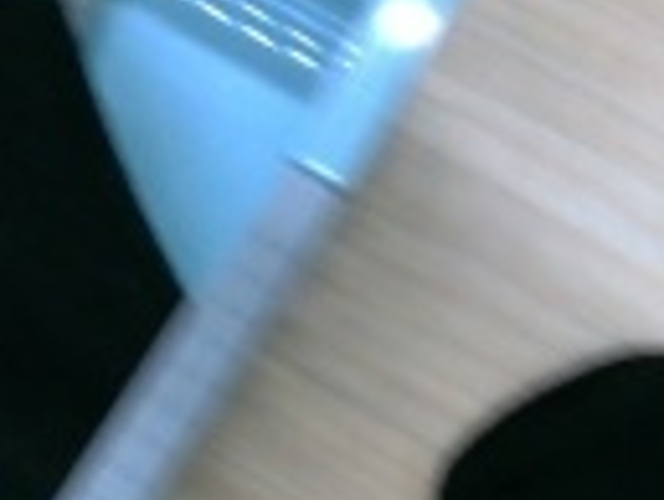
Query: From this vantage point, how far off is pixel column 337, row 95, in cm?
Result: I'd say 18.0 centimetres.
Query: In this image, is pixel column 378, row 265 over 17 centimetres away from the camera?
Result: Yes.
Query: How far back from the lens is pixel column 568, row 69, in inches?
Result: Pixel column 568, row 69 sits about 10.6 inches away.
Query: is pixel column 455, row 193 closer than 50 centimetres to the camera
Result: Yes.
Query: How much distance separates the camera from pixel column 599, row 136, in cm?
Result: I'd say 26.5 centimetres.
